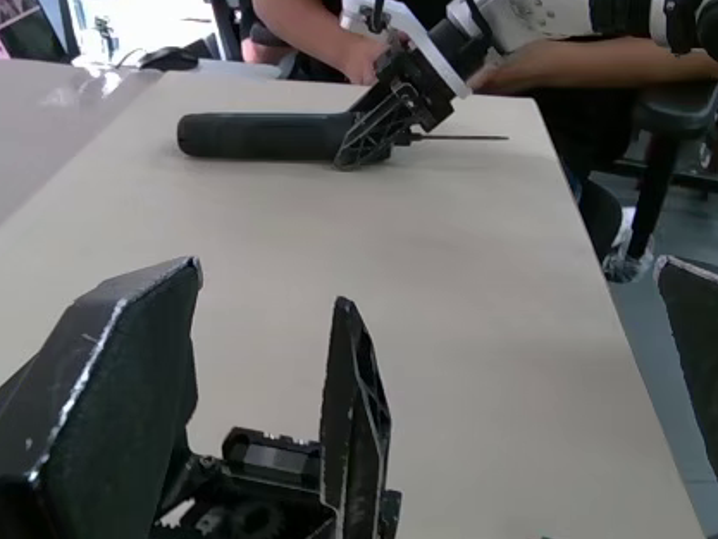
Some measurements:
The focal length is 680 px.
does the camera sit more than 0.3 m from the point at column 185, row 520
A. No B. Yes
A
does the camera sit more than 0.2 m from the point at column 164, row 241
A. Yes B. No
A
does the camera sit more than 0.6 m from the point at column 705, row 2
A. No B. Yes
A
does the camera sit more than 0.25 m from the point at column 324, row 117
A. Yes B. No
A
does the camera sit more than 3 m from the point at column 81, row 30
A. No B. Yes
A
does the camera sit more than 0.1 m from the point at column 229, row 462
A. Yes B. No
A
